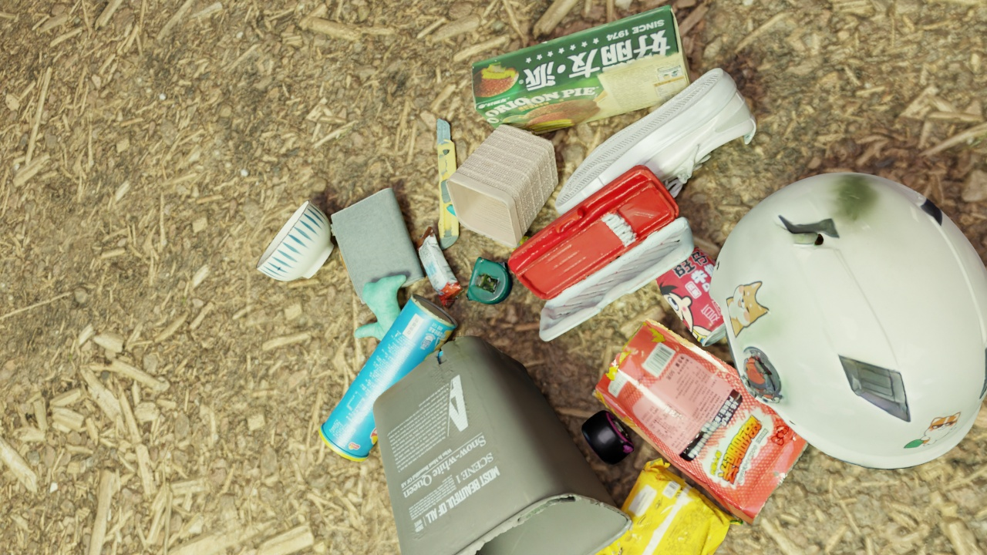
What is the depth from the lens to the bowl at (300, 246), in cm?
96.5
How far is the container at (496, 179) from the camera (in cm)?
84.7
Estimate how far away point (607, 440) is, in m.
0.76
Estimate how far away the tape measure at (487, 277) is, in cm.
88.1
